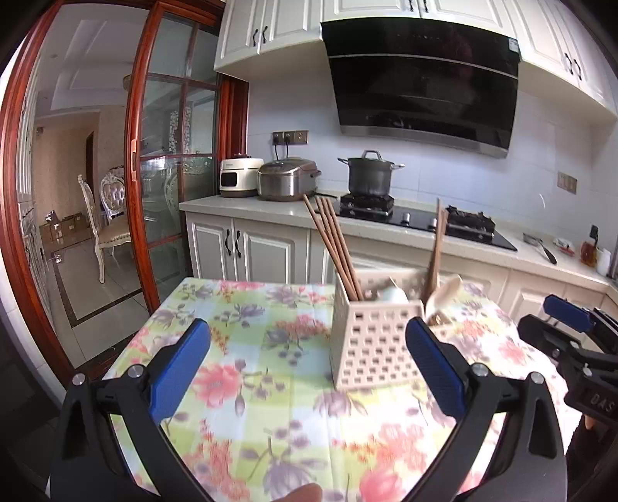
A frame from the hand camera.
<question>Tell me: the pot near (371, 173) or the white perforated utensil holder near (373, 340), which is nearer the camera? Reply in plain English.</question>
<answer>Of the pot near (371, 173) and the white perforated utensil holder near (373, 340), the camera is closer to the white perforated utensil holder.</answer>
<question>which is deeper the point at (418, 211) or the floral tablecloth near (251, 370)
Reply in plain English.</question>
<answer>Comparing the point at (418, 211) with the floral tablecloth near (251, 370), the object at greater depth is the point at (418, 211).</answer>
<question>Between the kitchen counter near (270, 211) and the point at (378, 134), which is nearer the lens? Reply in plain English.</question>
<answer>In the depth comparison of the point at (378, 134) and the kitchen counter near (270, 211), the closer one is the kitchen counter near (270, 211).</answer>
